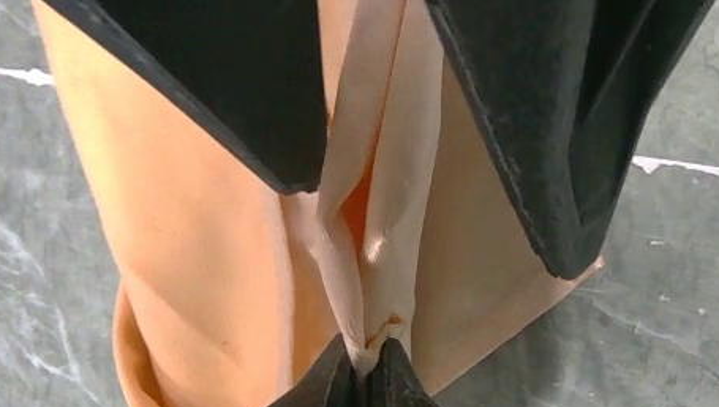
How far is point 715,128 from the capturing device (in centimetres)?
15.4

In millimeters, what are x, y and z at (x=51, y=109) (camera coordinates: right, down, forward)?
(-110, -33, 255)

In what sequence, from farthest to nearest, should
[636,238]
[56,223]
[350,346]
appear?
[56,223], [636,238], [350,346]

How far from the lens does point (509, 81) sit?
0.074 m

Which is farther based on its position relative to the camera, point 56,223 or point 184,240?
point 56,223

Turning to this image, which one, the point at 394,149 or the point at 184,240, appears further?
the point at 184,240

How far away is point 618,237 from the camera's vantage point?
165mm

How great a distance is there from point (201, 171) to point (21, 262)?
106 millimetres

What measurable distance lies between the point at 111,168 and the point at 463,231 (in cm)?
11.2

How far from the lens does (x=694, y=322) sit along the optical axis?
15.7 cm

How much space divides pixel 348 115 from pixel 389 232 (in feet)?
0.091

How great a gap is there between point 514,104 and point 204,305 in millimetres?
155

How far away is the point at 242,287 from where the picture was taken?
0.673ft

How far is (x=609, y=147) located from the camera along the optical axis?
0.098 m

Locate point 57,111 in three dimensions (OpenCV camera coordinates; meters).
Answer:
(-0.107, -0.032, 0.253)

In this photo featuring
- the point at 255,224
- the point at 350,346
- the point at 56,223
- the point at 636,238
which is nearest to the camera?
the point at 350,346

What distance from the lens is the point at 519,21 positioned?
65 mm

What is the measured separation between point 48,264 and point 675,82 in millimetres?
223

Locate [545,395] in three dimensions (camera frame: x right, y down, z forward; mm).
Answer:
(50, 51, 175)

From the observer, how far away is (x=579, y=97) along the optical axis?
3.44 inches

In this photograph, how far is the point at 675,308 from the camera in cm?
15.9

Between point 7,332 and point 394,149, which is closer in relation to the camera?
point 394,149

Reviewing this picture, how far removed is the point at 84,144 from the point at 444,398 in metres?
0.136
